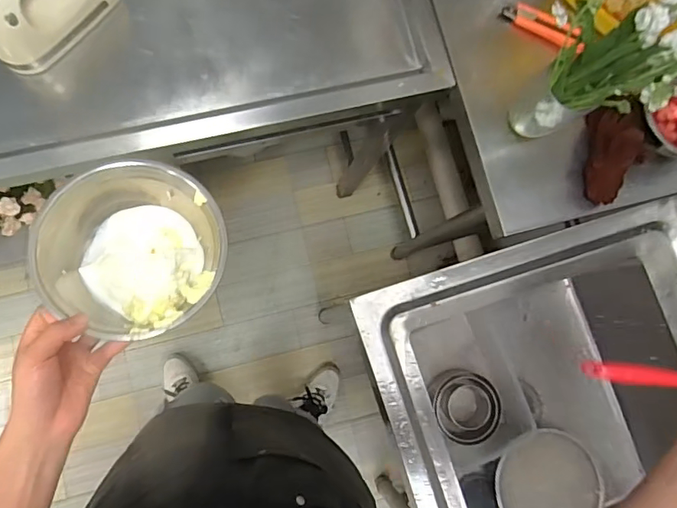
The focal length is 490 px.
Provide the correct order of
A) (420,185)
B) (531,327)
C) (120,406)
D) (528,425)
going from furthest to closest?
(420,185) > (120,406) > (531,327) > (528,425)

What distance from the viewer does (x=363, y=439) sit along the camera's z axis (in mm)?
1380

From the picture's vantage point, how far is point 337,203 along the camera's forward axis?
152.2 cm

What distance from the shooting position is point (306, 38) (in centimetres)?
79.3

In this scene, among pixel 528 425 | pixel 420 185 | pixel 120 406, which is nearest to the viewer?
pixel 528 425

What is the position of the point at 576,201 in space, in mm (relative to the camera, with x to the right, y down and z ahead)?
(365, -81, 804)

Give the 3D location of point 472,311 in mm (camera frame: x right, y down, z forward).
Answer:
(245, 108, 953)

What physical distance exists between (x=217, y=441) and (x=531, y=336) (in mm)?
664

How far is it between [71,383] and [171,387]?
35.65 inches

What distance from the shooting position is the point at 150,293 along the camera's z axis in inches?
20.08

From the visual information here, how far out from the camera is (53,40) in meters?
0.670

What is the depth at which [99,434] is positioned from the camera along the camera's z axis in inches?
51.51

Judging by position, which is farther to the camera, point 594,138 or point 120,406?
point 120,406

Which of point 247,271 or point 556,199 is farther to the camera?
point 247,271

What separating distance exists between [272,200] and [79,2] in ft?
2.822

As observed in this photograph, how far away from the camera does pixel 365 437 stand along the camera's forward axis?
4.520 feet

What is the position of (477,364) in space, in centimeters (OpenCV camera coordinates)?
(25.1, 20.3, 93.7)

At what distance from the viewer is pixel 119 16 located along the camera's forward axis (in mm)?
744

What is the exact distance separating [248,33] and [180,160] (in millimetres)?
235

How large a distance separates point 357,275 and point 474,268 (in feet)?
2.440

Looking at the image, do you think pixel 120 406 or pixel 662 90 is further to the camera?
pixel 120 406

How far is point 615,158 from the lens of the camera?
767mm

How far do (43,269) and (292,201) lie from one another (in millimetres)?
1060
